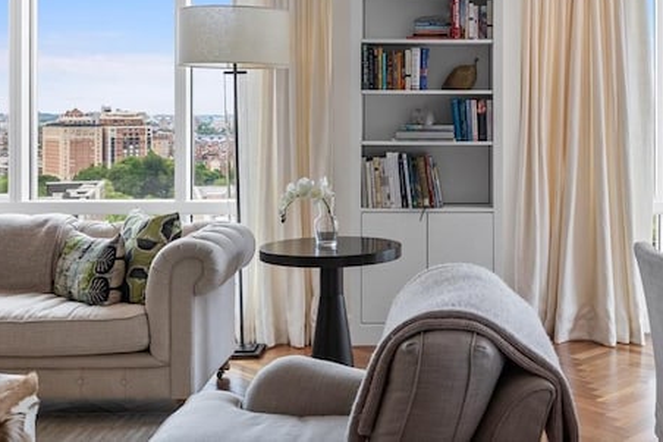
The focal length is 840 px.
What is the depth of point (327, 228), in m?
3.85
